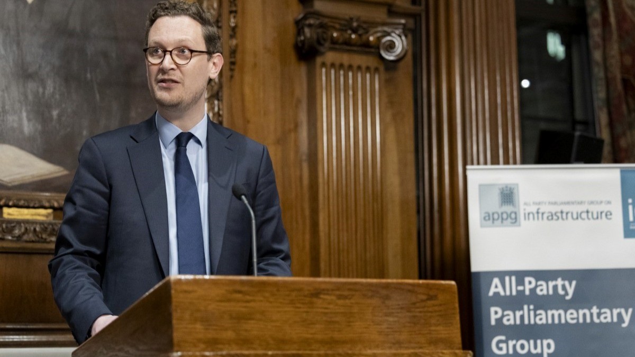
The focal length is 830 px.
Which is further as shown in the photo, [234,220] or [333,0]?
[333,0]

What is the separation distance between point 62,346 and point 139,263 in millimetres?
1570

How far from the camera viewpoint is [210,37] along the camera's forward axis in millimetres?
2496

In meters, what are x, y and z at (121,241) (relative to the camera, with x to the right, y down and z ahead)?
(-0.54, 0.17, 2.29)

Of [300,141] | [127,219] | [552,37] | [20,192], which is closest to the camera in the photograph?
[127,219]

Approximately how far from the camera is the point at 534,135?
5.25 m

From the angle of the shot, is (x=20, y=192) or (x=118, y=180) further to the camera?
(x=20, y=192)

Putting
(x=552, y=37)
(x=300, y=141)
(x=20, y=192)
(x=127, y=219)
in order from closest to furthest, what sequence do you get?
1. (x=127, y=219)
2. (x=20, y=192)
3. (x=300, y=141)
4. (x=552, y=37)

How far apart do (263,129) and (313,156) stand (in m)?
0.31

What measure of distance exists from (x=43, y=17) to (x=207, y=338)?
9.01 ft

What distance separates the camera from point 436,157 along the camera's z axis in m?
4.67

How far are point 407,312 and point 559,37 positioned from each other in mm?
4137

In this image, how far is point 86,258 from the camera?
2264 millimetres

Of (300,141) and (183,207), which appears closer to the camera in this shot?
(183,207)

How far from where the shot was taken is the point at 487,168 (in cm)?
372

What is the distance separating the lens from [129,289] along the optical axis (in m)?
2.26

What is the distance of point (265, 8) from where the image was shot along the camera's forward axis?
14.4 ft

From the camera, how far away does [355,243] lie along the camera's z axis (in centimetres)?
436

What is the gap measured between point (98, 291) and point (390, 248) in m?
2.56

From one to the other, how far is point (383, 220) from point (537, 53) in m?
1.73

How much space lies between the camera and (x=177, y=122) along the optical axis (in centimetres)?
245

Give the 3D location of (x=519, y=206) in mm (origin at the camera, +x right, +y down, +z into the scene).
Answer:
(906, 123, 3734)

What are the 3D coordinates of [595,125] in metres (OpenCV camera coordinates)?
(1.79, -0.34, 5.37)
